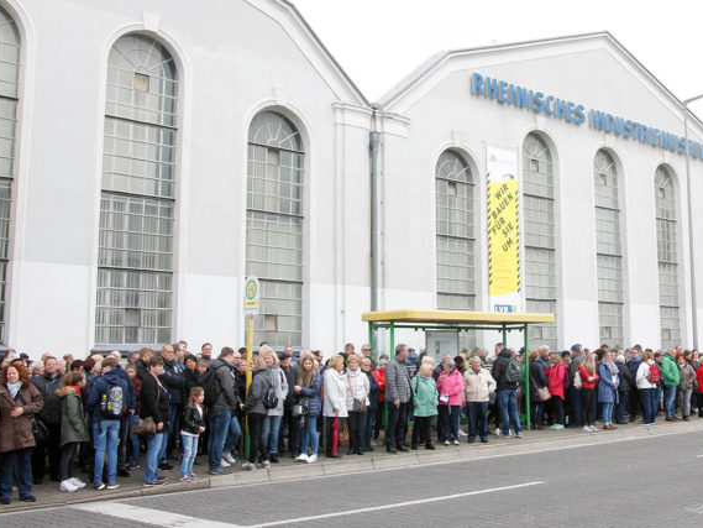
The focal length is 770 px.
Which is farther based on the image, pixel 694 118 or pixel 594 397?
pixel 694 118

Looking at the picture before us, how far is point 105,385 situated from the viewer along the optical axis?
10.3m

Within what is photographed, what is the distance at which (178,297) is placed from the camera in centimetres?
1681

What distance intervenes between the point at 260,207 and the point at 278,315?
2.67 m

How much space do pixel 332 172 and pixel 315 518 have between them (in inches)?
493

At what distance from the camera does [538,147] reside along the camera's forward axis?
80.8ft

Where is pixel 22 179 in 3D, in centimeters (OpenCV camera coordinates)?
(-640, -164, 1511)

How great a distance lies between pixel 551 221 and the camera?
80.4 feet

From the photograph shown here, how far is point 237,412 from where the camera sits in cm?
1230

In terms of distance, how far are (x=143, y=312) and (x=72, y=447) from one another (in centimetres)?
653

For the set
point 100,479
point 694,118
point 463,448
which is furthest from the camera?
point 694,118

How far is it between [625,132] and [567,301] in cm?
679

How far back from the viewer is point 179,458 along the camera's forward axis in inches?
494

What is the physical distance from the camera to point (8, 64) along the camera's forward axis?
50.6 ft

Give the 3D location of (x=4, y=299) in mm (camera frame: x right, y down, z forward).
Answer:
(-6671, 688, 14902)

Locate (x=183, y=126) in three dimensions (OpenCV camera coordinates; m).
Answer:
(-3.77, -3.08, 17.36)

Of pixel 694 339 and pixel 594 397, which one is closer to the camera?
pixel 594 397

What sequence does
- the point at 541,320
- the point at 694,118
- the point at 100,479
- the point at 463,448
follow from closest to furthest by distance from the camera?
the point at 100,479 → the point at 463,448 → the point at 541,320 → the point at 694,118

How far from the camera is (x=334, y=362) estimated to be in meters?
12.8

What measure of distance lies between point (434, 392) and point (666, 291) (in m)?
17.1

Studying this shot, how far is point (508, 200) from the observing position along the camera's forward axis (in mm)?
23195

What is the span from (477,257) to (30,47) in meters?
13.0
